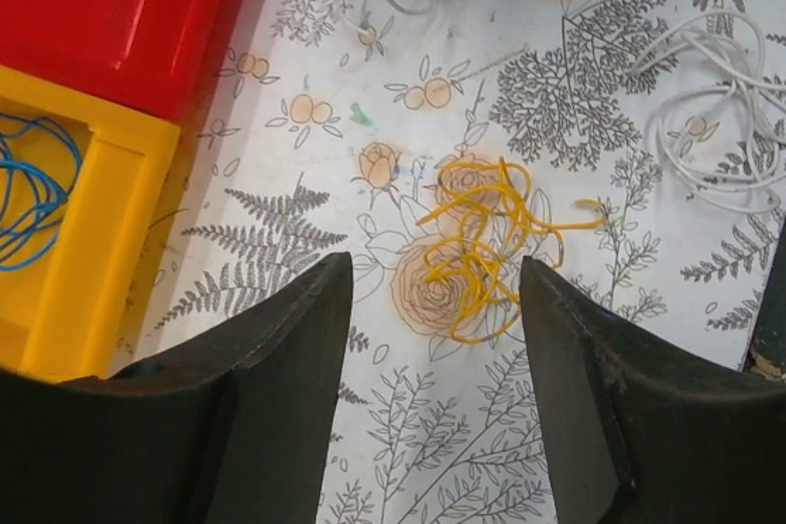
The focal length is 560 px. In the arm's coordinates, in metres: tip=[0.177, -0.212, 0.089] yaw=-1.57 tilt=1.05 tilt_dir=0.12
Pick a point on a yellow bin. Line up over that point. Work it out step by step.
Yellow bin: at (61, 302)
Where the gripper would land: (472, 277)
Error right in the image ~ -0.150 m
Error up in the image ~ -0.012 m
Image right, in the arm's axes = (cos(yaw), sin(yaw)) = (cos(-1.57), sin(-1.57)) = (0.001, -1.000)
Image up, in the arm's axes = (-sin(yaw), cos(yaw)) = (1.000, 0.001)
Move = error right * image right + error up * image up = -0.150 * (0.001, -1.000) + (-0.012) * (1.000, 0.001) = (-0.012, 0.150) m
New position = tip + move = (0.177, -0.212) + (-0.012, 0.150) = (0.165, -0.062) m
Distance to move = sqrt((-0.012)**2 + 0.150**2) = 0.150 m
Lined up to begin with (within 0.02 m)? 0.150 >= 0.02, so no
